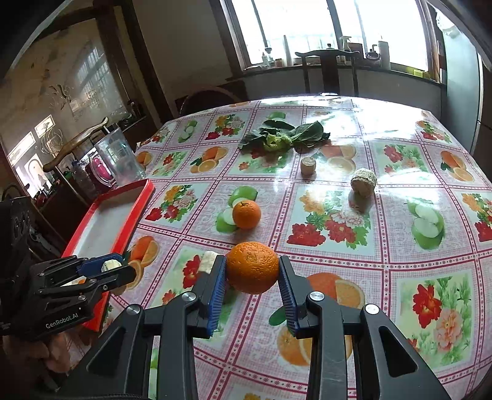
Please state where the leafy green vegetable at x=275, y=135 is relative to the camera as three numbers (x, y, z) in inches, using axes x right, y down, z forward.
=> (1.8, -5.6, 13.0)
